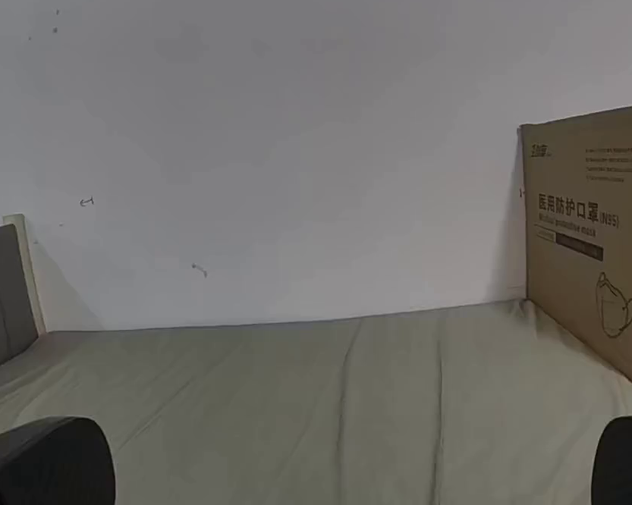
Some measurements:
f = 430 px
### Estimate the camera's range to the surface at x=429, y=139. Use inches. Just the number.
43.0

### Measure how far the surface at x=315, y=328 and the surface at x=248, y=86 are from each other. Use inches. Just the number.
26.2

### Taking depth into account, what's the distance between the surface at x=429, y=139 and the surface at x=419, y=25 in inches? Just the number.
12.5

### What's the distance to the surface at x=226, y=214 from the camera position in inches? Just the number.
45.5

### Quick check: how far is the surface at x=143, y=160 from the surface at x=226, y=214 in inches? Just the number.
11.3

